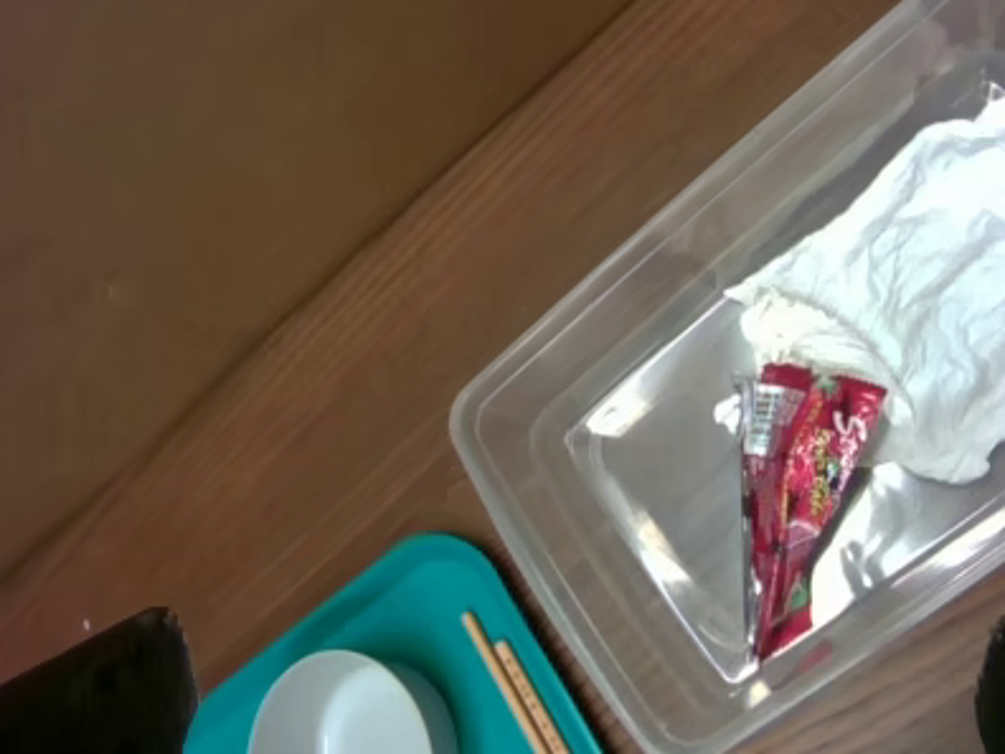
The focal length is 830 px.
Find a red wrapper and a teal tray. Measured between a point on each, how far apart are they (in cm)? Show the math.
Red wrapper: pixel (810, 422), depth: about 36.3 cm
Teal tray: pixel (389, 620), depth: about 48.8 cm
Gap across the image: about 25.0 cm
Depth gap = 48.8 - 36.3 = 12.5 cm
Distance = sqrt(gap across the image^2 + depth gap^2) = sqrt(25.0^2 + 12.5^2) = 28.0 cm
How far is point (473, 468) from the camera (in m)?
0.370
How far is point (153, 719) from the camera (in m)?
0.087
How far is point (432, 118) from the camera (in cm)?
49.6
